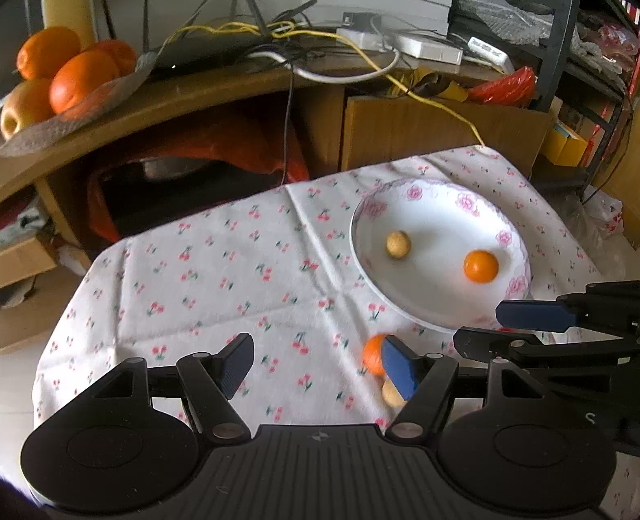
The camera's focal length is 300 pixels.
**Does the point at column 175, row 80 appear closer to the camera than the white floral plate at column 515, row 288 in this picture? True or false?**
false

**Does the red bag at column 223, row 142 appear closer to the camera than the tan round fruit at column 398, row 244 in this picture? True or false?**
false

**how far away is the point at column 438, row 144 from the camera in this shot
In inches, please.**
15.6 in

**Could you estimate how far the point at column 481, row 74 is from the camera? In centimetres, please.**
40.9 cm

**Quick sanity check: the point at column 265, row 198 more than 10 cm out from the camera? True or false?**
true

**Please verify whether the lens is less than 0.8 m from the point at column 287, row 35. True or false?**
true

